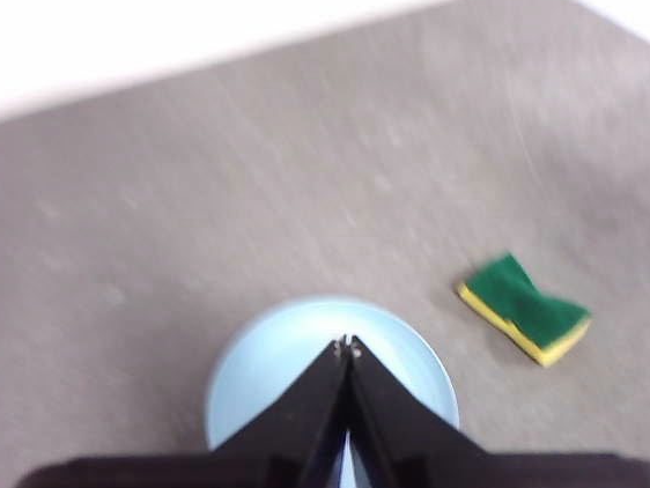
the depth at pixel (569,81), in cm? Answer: It's roughly 79.8 cm from the lens.
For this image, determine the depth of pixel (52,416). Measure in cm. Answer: 43.7 cm or so.
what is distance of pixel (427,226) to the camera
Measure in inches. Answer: Somewhere near 23.4 in.
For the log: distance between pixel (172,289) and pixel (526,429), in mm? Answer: They're about 351 mm apart.
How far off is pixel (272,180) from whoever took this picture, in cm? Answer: The depth is 63.4 cm.
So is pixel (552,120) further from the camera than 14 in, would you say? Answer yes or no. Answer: yes
